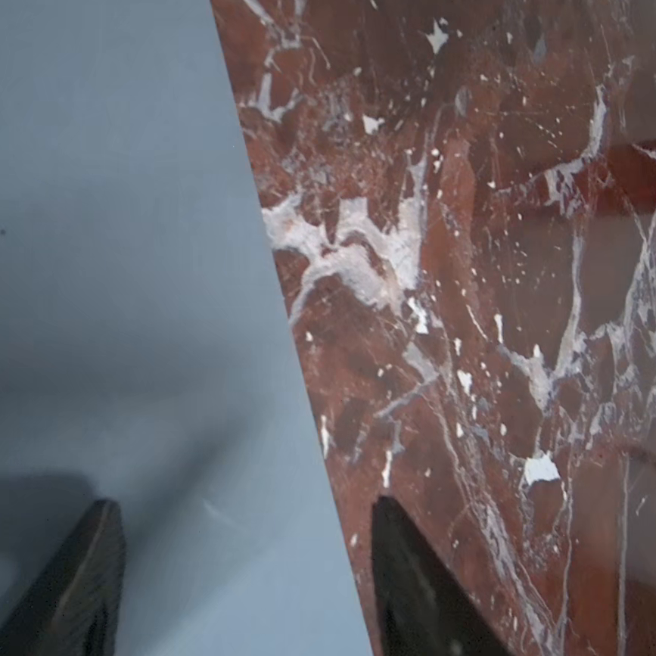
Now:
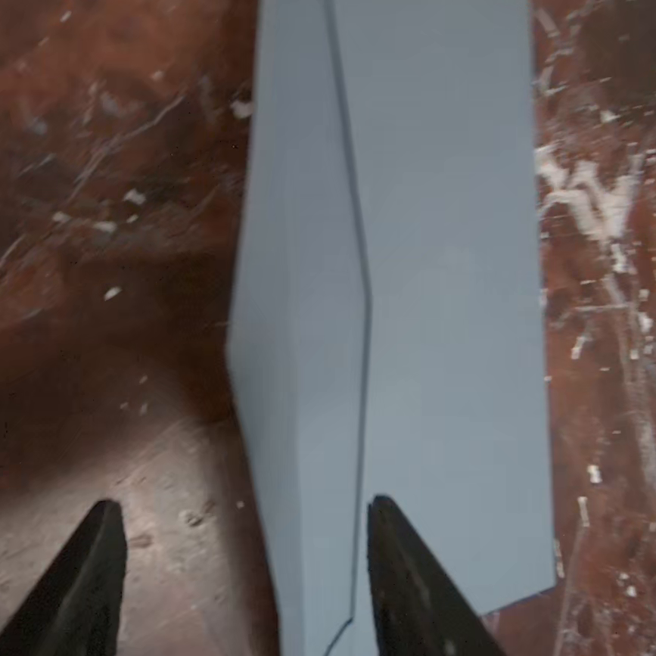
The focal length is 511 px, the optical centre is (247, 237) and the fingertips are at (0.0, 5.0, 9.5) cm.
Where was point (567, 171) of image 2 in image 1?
[326, 225]
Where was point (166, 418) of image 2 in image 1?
out of view
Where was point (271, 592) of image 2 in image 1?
out of view
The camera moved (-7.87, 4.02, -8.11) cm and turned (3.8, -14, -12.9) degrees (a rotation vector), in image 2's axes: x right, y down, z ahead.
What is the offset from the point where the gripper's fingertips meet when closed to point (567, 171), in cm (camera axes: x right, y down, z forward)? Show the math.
Match in image 1: (326, 225)
Lens distortion: small
Without the rotation = (326, 225) rotated by (-3.8, 14, 12.9) degrees = (458, 293)
Parallax in y = 293 − 171 = 122 px
Pixels from centre = 293 − 237 = 56 px
Depth = (focal length × move down − pixels from centre × move ahead) ÷ parallax = (511 × 4.02 − 56 × (-8.11)) ÷ 122 = (2054.22 − (-454.16)) ÷ 122 = 2508.38 ÷ 122 = 20.6 cm
Right of the camera ≈ 13.0 cm
Down from the camera ≈ -2.5 cm
From the fingertips = (right, down, depth) − fingertips = (13.0, -2.5, 20.6) − (0.0, 5.0, 9.5) = (13.0, -7.5, 11.1) cm
Would the fingertips close on that exact spot? no
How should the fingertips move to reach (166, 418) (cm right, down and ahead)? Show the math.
Match in image 1: out of view, so can't triangulate
Estimated depth ≈ 14.6 cm
Right of the camera ≈ -2.3 cm
Down from the camera ≈ 4.9 cm
From the fingertips = (right, down, depth) − fingertips = (-2.3, 4.9, 14.6) − (0.0, 5.0, 9.5) = (-2.3, -0.1, 5.1) cm
Would the fingertips close on that exact spot? no
